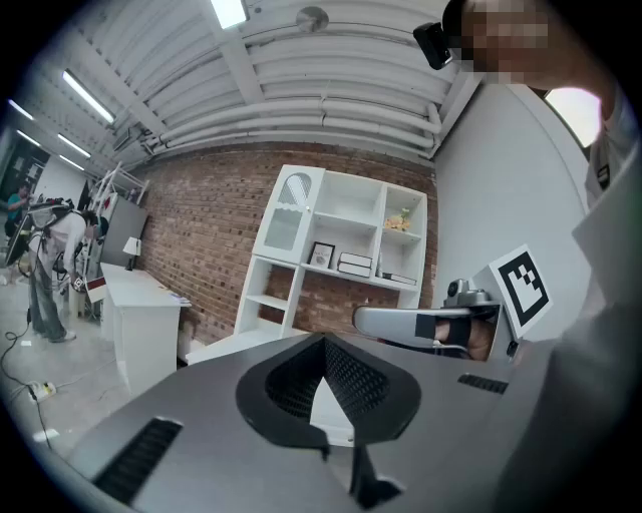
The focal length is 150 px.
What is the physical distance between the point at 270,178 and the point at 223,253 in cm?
82.0

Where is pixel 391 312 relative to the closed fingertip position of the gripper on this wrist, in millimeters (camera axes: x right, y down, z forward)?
(53, -5, 12)

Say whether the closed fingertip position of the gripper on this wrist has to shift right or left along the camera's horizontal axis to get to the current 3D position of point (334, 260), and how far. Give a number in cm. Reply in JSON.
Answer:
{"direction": "right", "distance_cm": 7.8}

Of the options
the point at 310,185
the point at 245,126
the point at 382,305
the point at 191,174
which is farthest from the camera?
the point at 191,174

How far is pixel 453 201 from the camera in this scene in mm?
971

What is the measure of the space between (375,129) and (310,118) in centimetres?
58.2

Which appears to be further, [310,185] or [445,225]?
[445,225]

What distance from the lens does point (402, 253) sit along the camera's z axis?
1.035m

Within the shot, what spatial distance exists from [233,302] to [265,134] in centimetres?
167.5

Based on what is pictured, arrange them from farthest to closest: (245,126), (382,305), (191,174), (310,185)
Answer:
1. (191,174)
2. (245,126)
3. (382,305)
4. (310,185)

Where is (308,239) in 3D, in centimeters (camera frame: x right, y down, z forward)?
(-8.4, -10.5, 91.5)

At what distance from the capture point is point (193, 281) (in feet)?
3.848

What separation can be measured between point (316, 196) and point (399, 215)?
521 millimetres

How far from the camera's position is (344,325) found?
1042 millimetres

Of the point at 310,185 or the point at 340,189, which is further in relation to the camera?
the point at 340,189

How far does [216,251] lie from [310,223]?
962mm

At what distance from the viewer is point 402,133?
3.316ft

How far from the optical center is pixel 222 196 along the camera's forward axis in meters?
1.310

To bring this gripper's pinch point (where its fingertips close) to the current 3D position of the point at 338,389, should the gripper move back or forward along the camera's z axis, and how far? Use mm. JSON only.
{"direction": "back", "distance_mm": 27}

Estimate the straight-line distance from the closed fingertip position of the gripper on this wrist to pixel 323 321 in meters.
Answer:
1.033

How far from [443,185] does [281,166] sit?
156.2cm

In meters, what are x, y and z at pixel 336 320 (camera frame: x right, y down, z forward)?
(0.104, 0.461, 1.053)

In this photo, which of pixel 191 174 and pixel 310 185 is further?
pixel 191 174

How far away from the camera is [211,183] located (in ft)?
4.454

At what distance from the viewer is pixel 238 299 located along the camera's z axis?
112.3cm

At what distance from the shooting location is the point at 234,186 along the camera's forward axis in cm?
132.1

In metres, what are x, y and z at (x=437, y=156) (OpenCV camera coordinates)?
(1.232, -1.073, 1.205)
